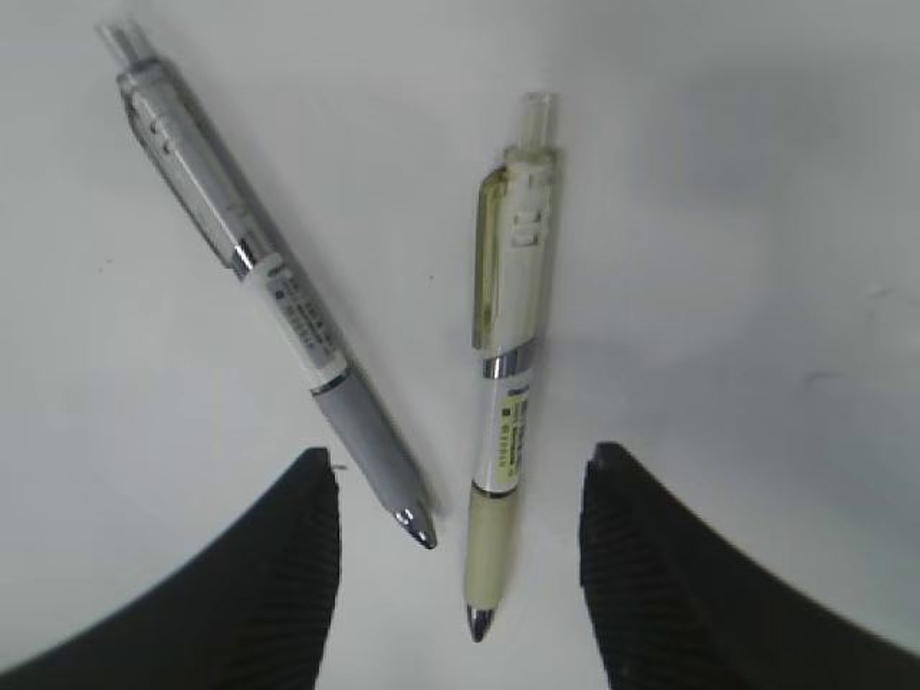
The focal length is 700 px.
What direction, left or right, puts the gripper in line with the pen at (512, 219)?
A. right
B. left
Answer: A. right
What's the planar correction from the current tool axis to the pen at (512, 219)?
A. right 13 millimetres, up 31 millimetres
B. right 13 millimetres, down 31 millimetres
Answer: A. right 13 millimetres, up 31 millimetres
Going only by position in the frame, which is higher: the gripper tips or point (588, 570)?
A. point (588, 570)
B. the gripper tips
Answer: B. the gripper tips
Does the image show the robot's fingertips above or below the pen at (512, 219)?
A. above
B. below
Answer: B. below
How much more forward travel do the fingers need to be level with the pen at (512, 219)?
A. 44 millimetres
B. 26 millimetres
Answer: A. 44 millimetres
